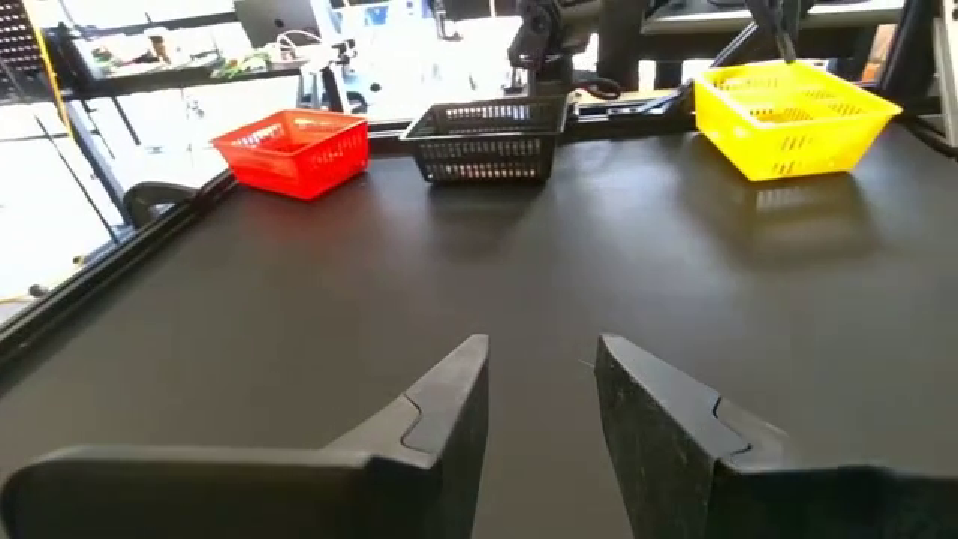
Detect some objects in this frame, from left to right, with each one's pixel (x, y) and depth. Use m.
red plastic basket: [298, 153], 0.463 m
black plastic basket: [502, 139], 0.444 m
yellow plastic basket: [773, 120], 0.506 m

